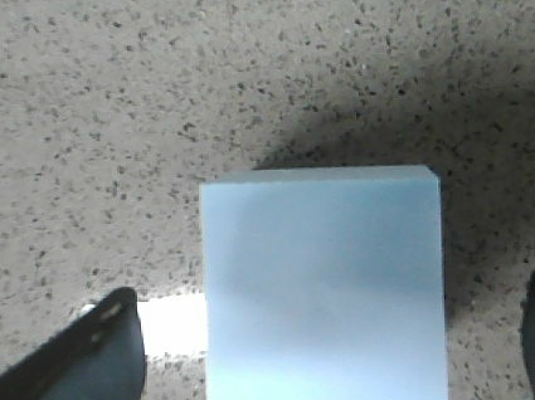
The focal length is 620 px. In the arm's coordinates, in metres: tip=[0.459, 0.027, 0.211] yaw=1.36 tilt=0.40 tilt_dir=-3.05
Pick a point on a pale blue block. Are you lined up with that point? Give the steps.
Pale blue block: at (322, 257)
Where the gripper would land: (361, 290)
Error right in the picture ≈ -0.009 m
Error up in the picture ≈ 0.008 m
Picture right, in the arm's axes = (cos(yaw), sin(yaw)) = (cos(1.36), sin(1.36)) = (0.209, 0.978)
Picture up, in the arm's axes = (-sin(yaw), cos(yaw)) = (-0.978, 0.209)
Move = error right × picture right + error up × picture up = -0.009 × (0.209, 0.978) + 0.008 × (-0.978, 0.209) = (-0.010, -0.007) m
Goal = tip + move = (0.459, 0.027) + (-0.010, -0.007) = (0.449, 0.020) m
Length of the move = √((-0.010)² + (-0.007)²) = 0.012 m
Lined up (within 0.02 m)? 0.012 < 0.02, so yes
